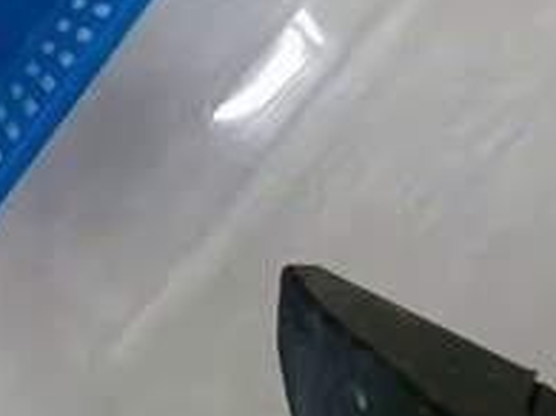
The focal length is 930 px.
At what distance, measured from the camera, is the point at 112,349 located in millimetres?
268

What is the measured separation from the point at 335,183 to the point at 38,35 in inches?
3.75

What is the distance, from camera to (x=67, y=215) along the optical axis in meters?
0.257

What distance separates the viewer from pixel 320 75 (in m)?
0.270

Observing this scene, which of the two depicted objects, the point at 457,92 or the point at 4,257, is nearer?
the point at 4,257

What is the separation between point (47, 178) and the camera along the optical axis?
0.254 meters

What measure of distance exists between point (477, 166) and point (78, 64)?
13.5cm

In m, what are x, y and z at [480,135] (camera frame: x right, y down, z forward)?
(0.055, -0.021, 0.286)

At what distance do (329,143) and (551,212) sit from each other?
70 mm

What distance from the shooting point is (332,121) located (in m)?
0.273

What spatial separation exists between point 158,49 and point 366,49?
59 mm

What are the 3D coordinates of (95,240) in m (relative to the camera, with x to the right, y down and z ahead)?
(-0.052, 0.010, 0.261)

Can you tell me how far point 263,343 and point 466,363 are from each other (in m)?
0.197

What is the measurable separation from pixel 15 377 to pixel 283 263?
8.4 cm

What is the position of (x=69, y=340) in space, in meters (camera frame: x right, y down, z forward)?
(-0.060, 0.039, 0.264)

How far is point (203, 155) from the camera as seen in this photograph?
0.869 feet

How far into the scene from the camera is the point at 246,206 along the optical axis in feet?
0.890

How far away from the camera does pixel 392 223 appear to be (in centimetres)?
28.4

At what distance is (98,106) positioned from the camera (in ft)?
0.833
